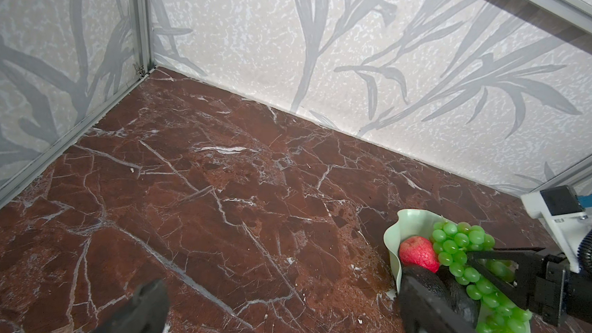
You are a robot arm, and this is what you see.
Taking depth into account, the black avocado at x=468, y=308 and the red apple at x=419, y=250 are 0.090 metres apart.
